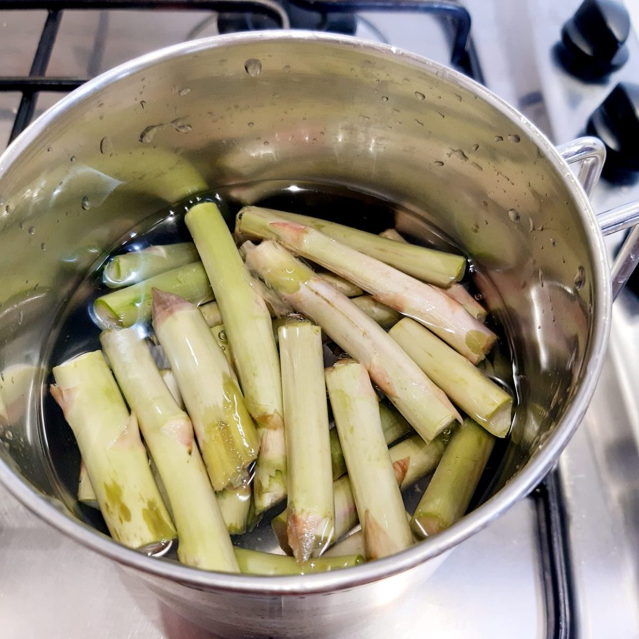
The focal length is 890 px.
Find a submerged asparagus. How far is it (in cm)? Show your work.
Location: (247, 346)
Opposite edges: (209, 203), (283, 497)
Apparent size = √((283 − 209)² + (497 − 203)²) = 303 px
Actual size ≈ 7.5 cm
Depth = focal length × actual size ÷ apparent size = 890 × 7.5 ÷ 303 = 22.0 cm
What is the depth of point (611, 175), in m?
0.259
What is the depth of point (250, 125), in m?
0.241
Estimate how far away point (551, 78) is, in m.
0.272
